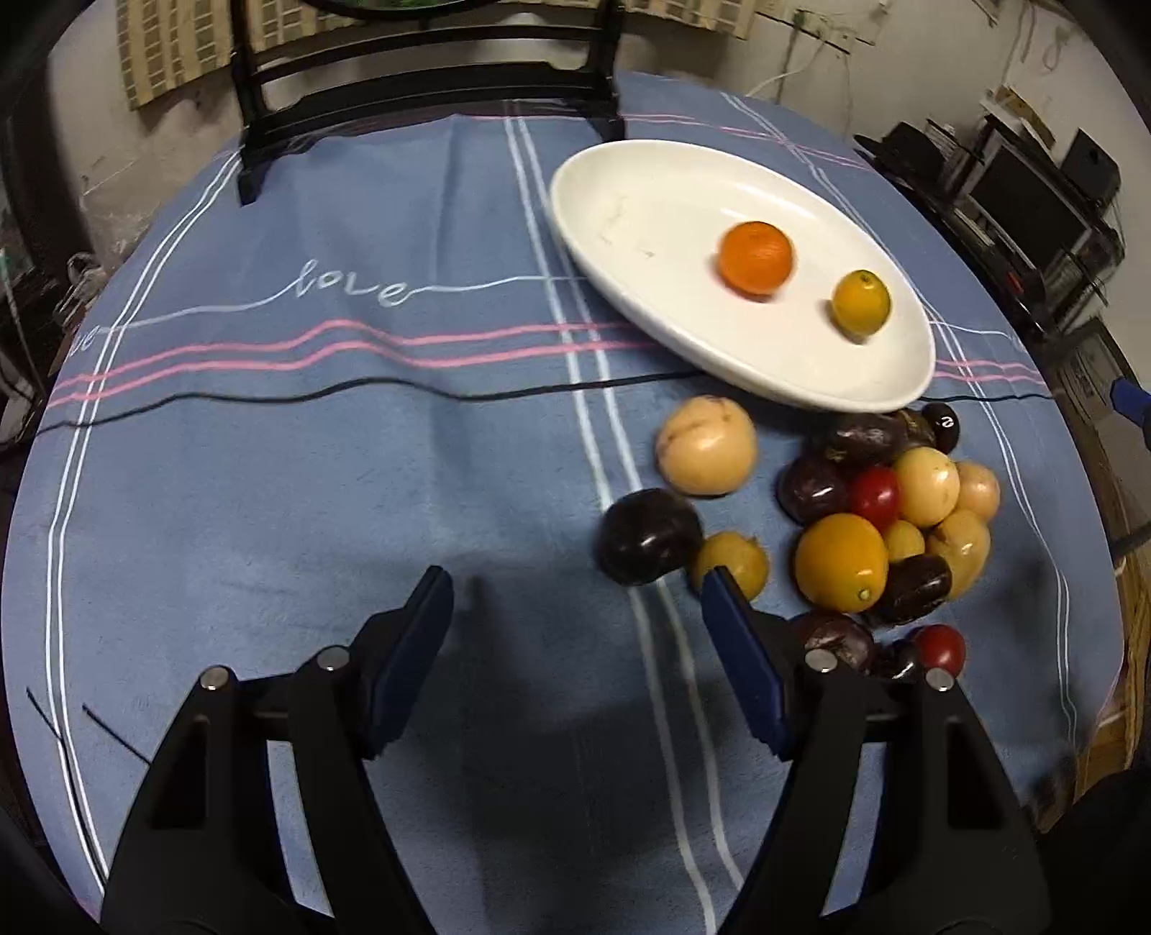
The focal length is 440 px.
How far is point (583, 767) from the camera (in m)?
0.118
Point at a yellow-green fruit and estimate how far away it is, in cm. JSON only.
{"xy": [729, 550], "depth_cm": 14.3}
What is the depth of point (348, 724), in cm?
5.9
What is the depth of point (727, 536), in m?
0.147
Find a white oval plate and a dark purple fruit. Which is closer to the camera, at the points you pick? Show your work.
White oval plate: at (641, 212), depth ≈ 25.6 cm
Dark purple fruit: at (649, 534), depth ≈ 14.1 cm
Compare the depths: 14.1 < 25.6
Closer: dark purple fruit
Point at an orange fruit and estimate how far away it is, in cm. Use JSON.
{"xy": [757, 257], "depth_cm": 20.7}
